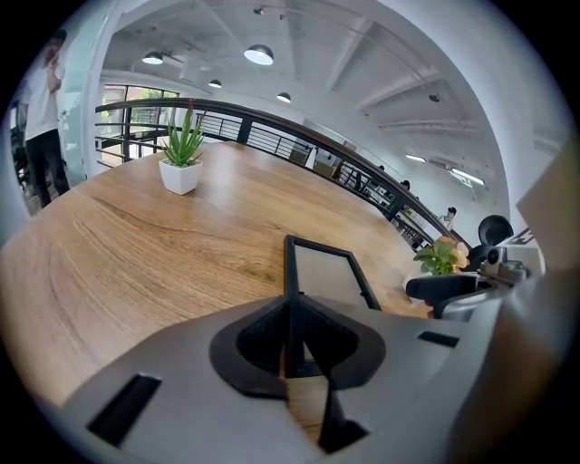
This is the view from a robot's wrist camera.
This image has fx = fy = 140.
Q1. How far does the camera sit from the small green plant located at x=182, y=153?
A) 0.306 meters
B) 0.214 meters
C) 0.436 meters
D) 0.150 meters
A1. D

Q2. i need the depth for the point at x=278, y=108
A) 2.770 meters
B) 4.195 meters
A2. B

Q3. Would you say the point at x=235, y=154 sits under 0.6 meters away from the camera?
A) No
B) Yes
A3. B

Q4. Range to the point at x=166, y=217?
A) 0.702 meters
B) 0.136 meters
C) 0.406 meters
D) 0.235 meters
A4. B

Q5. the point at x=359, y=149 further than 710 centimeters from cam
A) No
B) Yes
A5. A

